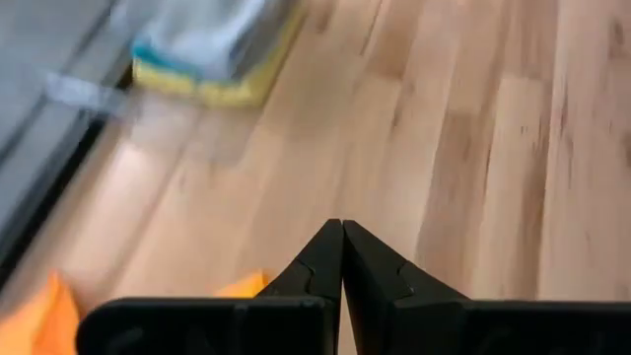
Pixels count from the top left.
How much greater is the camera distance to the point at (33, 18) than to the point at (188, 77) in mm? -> 69 mm.
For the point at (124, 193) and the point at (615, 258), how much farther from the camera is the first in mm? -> 59 mm.
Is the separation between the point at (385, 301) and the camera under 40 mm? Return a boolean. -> False
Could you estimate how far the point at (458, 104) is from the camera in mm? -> 291 mm.
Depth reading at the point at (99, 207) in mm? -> 286 mm.
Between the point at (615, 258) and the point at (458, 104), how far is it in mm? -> 166 mm.
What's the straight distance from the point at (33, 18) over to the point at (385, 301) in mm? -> 542 mm.
